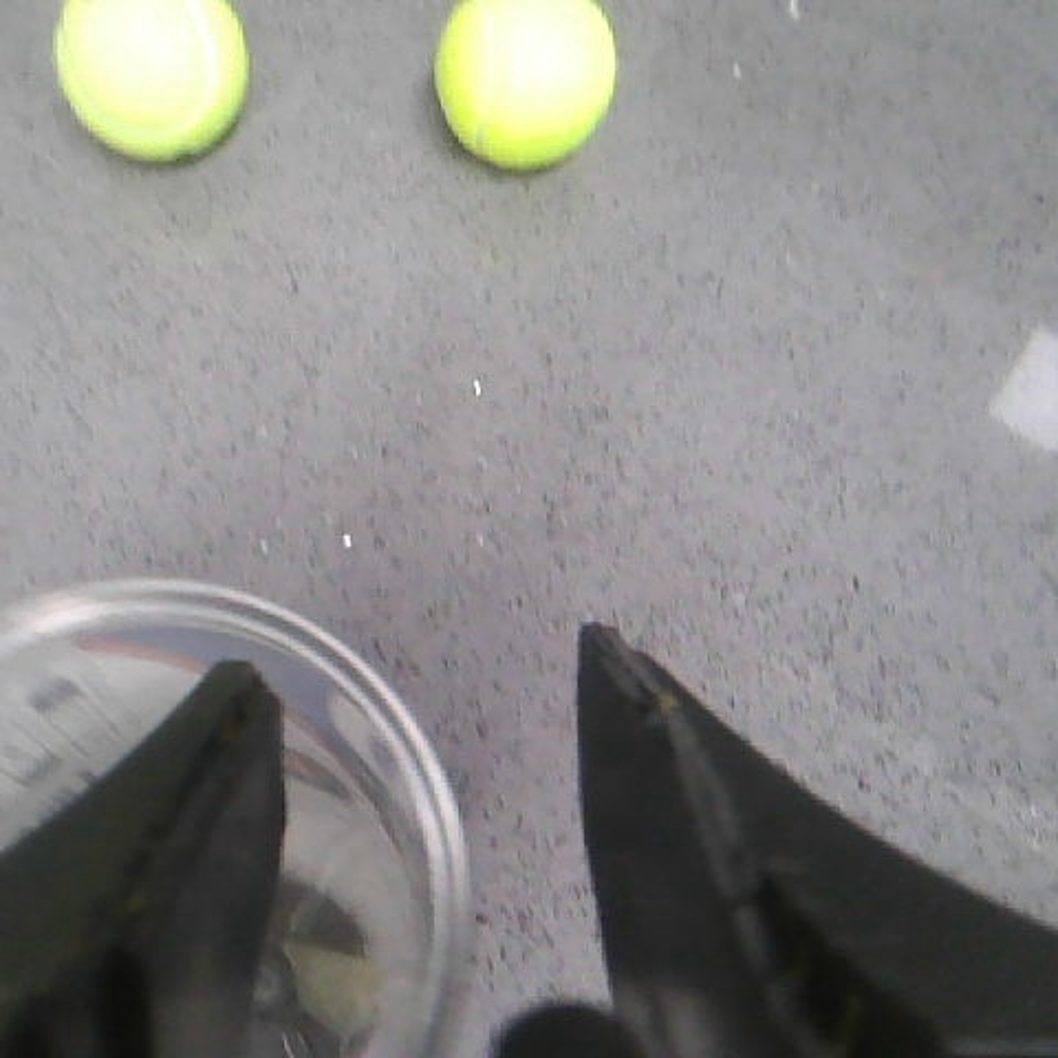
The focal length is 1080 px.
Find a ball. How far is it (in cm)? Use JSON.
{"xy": [150, 71], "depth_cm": 37.7}
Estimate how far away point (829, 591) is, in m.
0.36
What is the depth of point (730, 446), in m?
0.38
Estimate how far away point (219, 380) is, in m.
0.39
